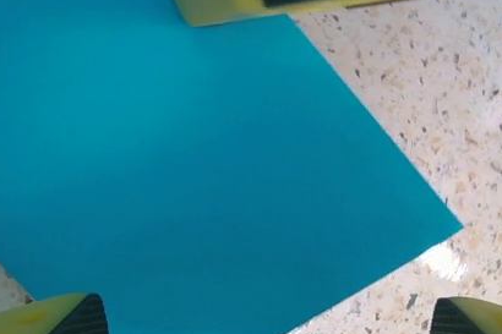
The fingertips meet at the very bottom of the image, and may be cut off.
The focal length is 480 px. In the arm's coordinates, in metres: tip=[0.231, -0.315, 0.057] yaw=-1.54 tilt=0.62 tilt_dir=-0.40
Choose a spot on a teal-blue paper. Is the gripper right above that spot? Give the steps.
Teal-blue paper: pixel (186, 174)
Where the gripper would land: (223, 276)
Gap right in the image ≈ -0.011 m
Gap up in the image ≈ 0.028 m
Image right, in the arm's axes = (cos(yaw), sin(yaw)) = (cos(-1.54), sin(-1.54)) = (0.031, -1.000)
Image up, in the arm's axes = (-sin(yaw), cos(yaw)) = (1.000, 0.031)
Move = gap right * image right + gap up * image up = -0.011 * (0.031, -1.000) + 0.028 * (1.000, 0.031) = (0.028, 0.012) m
Goal = tip + move = (0.231, -0.315) + (0.028, 0.012) = (0.259, -0.303) m
Length of the move = sqrt(0.028^2 + 0.012^2) = 0.030 m
Lined up (within 0.02 m)? 0.030 >= 0.02, so no
